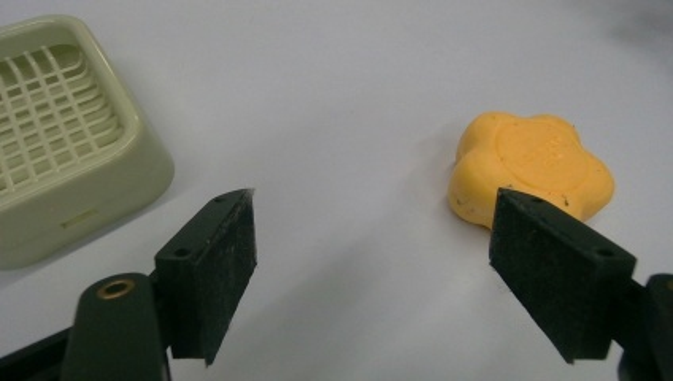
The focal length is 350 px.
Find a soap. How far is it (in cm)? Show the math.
Location: (530, 167)
Edges: (453, 169), (607, 169)
Apparent size = 607 - 453 = 154 px
Physical size ~ 6.1 cm
Depth = focal length * physical size / apparent size = 350 * 6.1 / 154 = 13.9 cm
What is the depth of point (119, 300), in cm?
6.1
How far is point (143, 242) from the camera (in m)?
0.151
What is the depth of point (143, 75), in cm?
21.0
